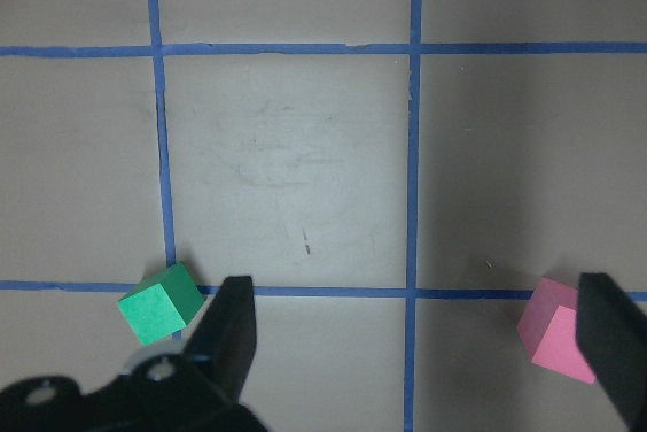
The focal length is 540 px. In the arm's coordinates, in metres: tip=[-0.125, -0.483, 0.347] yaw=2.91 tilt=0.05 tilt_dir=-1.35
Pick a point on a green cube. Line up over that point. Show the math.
Green cube: pixel (164, 302)
Spot straight below the gripper: (405, 135)
Error right in the image ~ -0.223 m
Error up in the image ~ -0.146 m
Image right, in the arm's axes = (cos(yaw), sin(yaw)) = (cos(2.91), sin(2.91)) = (-0.973, 0.230)
Image up, in the arm's axes = (-sin(yaw), cos(yaw)) = (-0.230, -0.973)
Move = error right * image right + error up * image up = -0.223 * (-0.973, 0.230) + (-0.146) * (-0.230, -0.973) = (0.251, 0.091) m
Goal = tip + move = (-0.125, -0.483) + (0.251, 0.091) = (0.126, -0.392) m
Distance to move = sqrt(0.251**2 + 0.091**2) = 0.267 m
Lined up to begin with (within 0.02 m)? 0.267 >= 0.02, so no
